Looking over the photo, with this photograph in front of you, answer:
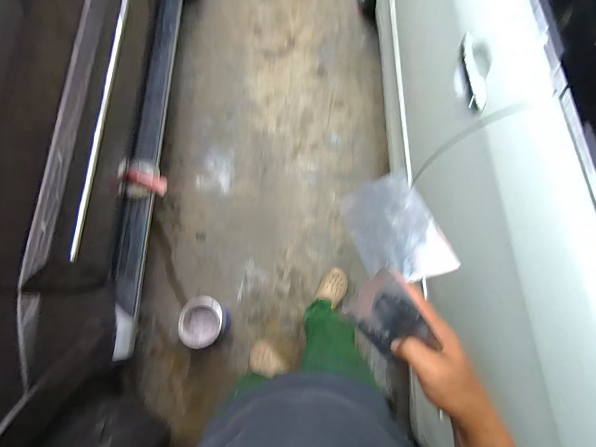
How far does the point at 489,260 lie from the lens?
2.237 feet

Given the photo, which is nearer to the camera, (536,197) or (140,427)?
(536,197)

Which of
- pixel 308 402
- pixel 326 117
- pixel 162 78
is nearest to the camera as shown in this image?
pixel 308 402

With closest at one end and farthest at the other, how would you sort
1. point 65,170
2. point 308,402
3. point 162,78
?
point 308,402 < point 65,170 < point 162,78

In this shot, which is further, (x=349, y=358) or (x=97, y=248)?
(x=97, y=248)

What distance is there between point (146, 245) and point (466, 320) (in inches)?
41.70

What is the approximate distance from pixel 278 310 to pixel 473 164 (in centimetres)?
101.9

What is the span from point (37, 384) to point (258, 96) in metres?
1.597

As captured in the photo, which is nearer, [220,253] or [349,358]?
[349,358]

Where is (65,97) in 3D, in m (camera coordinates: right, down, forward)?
(-0.608, -0.331, 0.811)

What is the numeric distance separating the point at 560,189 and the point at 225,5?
7.015ft

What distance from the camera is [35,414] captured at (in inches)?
25.31

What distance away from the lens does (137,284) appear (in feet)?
3.628

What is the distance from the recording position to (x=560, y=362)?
0.515m

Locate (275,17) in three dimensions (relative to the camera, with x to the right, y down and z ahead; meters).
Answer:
(-0.147, -1.338, 2.011)

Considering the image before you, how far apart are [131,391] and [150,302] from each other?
36.6cm

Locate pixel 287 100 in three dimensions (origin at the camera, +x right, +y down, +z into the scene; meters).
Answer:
(-0.059, -0.716, 1.803)

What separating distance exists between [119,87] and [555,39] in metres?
1.184

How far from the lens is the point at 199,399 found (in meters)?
1.306

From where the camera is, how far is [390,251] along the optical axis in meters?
0.376

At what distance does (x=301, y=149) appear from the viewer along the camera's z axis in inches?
66.48

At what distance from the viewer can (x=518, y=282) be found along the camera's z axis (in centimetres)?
59.6

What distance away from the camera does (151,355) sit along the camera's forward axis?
1.349m
